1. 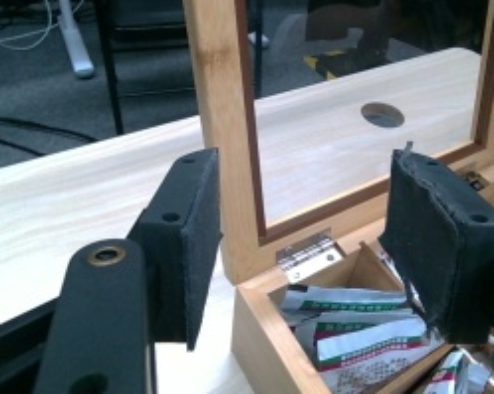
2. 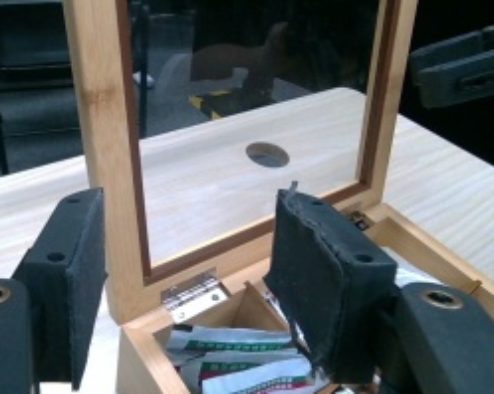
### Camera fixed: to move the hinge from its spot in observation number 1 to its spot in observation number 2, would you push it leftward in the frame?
Yes

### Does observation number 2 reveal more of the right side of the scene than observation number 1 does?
Yes

